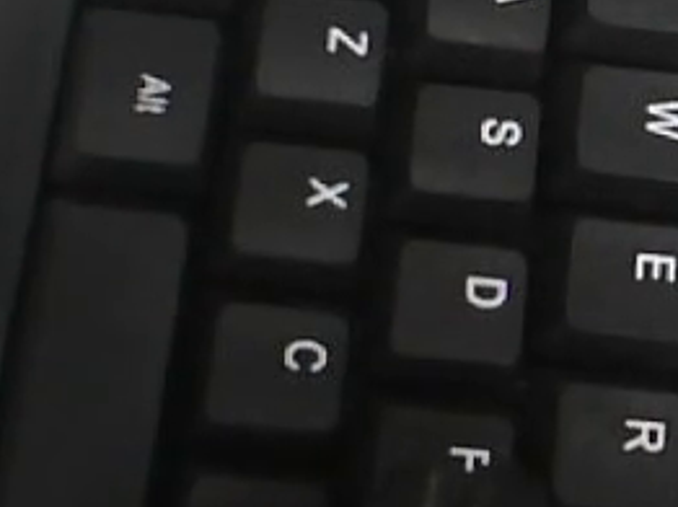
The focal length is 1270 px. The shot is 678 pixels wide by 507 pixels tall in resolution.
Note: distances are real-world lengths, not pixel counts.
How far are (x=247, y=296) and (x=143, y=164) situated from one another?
0.064ft

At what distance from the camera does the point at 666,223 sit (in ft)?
0.480

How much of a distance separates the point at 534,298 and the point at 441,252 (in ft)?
0.040

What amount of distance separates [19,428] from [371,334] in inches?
1.55

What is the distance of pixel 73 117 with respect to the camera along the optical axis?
0.495ft

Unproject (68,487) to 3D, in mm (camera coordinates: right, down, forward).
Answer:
(-29, 25, 139)

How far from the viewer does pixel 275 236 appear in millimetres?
145

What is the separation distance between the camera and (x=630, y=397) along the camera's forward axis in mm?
139

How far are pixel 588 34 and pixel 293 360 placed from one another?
0.053 metres

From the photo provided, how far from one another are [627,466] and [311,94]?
0.183 feet

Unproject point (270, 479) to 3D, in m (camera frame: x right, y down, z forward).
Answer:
(-0.007, 0.024, 0.138)

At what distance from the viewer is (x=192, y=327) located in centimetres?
14.5

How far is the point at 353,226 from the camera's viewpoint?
14.5cm

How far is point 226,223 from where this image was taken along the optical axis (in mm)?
146

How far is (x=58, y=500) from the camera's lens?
0.139 m

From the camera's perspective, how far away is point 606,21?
0.152 metres

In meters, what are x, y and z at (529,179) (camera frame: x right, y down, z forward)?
(0.022, -0.009, 0.146)

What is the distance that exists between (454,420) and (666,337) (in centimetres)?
2.6
